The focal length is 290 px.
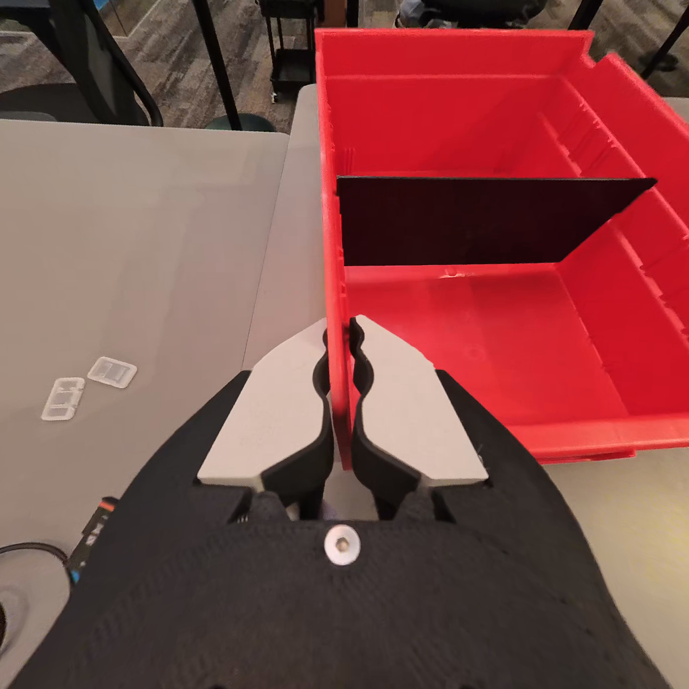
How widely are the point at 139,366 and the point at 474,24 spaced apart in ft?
5.637

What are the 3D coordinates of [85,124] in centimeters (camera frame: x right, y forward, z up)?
(-37.7, 42.2, 32.1)

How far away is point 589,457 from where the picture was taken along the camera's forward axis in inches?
6.57

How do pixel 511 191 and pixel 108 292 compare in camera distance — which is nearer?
pixel 511 191

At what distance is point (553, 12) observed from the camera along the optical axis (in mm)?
2392

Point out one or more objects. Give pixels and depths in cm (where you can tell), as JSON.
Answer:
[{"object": "empty red bin", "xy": [447, 52], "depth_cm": 21.5}, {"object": "cable", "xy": [35, 545]}, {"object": "black divider", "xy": [466, 220], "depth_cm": 18.6}]

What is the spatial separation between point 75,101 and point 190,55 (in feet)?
5.642

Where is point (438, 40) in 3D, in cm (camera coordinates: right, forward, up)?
(6.8, 20.9, 22.0)

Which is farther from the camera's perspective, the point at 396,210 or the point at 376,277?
the point at 376,277

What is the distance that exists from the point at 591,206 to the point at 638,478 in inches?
6.80

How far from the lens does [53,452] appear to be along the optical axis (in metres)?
0.229

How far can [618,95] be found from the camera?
0.190 m

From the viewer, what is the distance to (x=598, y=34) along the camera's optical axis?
223.2 centimetres

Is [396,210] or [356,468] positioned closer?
[356,468]

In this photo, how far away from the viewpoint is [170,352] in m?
0.269

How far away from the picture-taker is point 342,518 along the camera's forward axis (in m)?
0.168

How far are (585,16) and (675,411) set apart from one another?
80.43 inches

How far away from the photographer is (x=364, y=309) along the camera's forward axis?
22.1 cm
